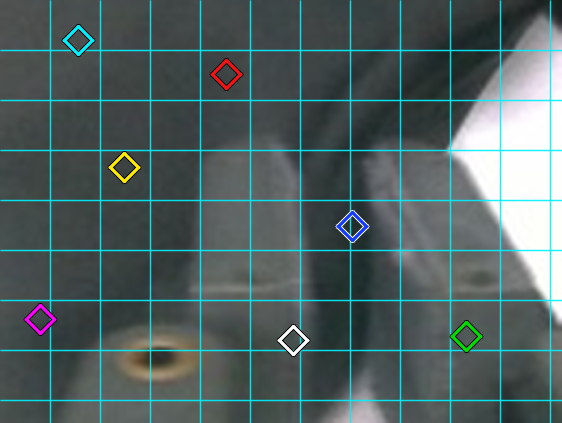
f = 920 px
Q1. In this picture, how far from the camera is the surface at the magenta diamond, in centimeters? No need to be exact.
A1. 10

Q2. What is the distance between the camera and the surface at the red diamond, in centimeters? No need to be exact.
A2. 12

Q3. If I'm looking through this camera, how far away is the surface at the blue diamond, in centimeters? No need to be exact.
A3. 10

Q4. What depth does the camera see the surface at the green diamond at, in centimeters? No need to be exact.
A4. 7

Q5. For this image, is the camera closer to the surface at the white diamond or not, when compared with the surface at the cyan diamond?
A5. Yep.

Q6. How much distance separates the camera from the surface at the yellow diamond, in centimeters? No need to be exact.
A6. 11

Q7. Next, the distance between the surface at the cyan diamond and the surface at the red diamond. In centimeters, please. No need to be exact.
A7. 2

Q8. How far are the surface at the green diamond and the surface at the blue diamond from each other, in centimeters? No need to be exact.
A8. 3

